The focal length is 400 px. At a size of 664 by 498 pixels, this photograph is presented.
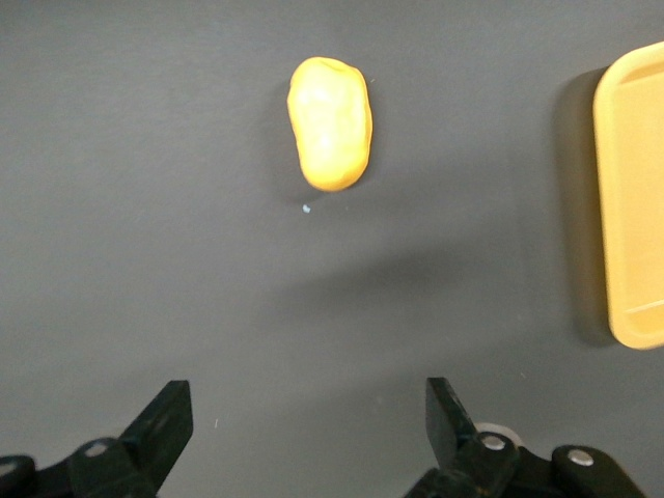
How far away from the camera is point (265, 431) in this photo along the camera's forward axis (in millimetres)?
384

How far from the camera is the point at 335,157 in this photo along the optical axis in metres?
0.285

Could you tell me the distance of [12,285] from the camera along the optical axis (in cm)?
32.7

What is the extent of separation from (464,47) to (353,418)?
0.342m

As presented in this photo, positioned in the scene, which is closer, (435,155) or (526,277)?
(435,155)

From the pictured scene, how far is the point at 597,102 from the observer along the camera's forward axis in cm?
30.6

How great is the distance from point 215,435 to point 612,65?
0.456m

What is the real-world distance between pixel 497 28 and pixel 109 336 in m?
0.408

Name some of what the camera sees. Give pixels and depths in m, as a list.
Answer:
- potato (330, 123): 0.279 m

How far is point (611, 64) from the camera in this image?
0.980 feet

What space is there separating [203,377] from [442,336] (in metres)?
0.223

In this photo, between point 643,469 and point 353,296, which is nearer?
point 353,296

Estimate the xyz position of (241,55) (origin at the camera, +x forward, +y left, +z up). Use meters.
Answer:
(0.300, 0.071, 0.149)

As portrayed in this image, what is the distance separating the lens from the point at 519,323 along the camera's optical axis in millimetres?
380

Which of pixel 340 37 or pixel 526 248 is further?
pixel 526 248

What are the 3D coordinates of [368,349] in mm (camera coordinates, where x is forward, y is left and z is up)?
(372, -31, -88)

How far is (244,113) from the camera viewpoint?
0.311 metres

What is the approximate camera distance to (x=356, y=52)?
0.308 m
